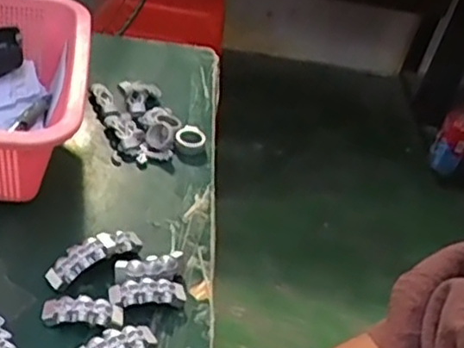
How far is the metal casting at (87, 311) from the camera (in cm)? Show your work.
Edges: (42, 310), (123, 311)
Actual size ≈ 5.0 cm
Apparent size = sqrt((123 - 42)^2 + (311 - 310)^2) = 81 px
Focal length ≈ 660 px
Distance = focal length * actual size / apparent size = 660 * 5.0 / 81 = 40.7 cm
